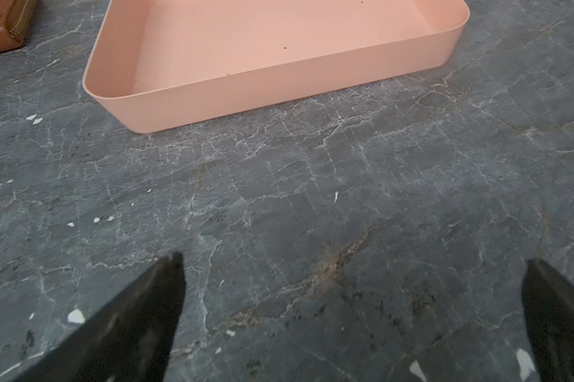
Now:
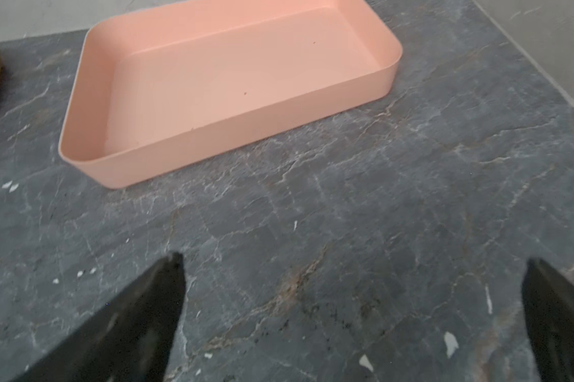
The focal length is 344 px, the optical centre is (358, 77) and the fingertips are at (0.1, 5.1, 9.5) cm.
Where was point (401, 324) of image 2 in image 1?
[462, 330]
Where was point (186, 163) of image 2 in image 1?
[218, 115]
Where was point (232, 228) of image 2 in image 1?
[264, 191]
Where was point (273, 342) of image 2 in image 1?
[306, 329]
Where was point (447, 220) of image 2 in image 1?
[518, 212]
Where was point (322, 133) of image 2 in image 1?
[369, 98]
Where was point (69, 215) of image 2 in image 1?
[90, 156]
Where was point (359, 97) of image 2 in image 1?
[412, 63]
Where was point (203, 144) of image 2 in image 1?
[236, 96]
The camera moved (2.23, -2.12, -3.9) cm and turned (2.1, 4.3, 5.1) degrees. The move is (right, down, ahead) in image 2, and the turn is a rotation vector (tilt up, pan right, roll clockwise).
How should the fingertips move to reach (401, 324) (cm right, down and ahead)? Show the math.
In image 1: (462, 330)
Lens distortion: small
With the camera's turn undone = (462, 330) rotated by (-2.1, -4.3, -5.1) degrees = (459, 335)
Shift in x = 459 - 401 = 58 px
Pixels from centre = 459 - 358 = 101 px
Depth = (focal length · move right - pixels from centre · move ahead) / shift = (344 · 2.23 - 101 · (-3.9)) / 58 = (767.12 - (-393.9)) / 58 = 1161.02 / 58 = 20.0 cm
Right of the camera ≈ 2.6 cm
Down from the camera ≈ 13.4 cm
Offset = (right, down, depth) - fingertips = (2.6, 13.4, 20.0) - (0.1, 5.1, 9.5) = (2.5, 8.3, 10.5) cm
Would closing now pinch that exact spot? no
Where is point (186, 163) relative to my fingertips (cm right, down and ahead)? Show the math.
In image 1: (218, 115)
Lens distortion: small, but non-square pixels can throw off triangulation
Estimated depth ≈ 27.7 cm
Right of the camera ≈ -13.8 cm
Down from the camera ≈ 6.5 cm
Offset = (right, down, depth) - fingertips = (-13.8, 6.5, 27.7) - (0.1, 5.1, 9.5) = (-13.9, 1.4, 18.2) cm
Would closing now pinch that exact spot? no
